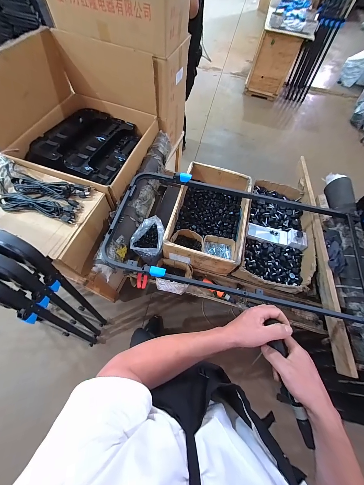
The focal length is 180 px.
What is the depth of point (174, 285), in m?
0.843
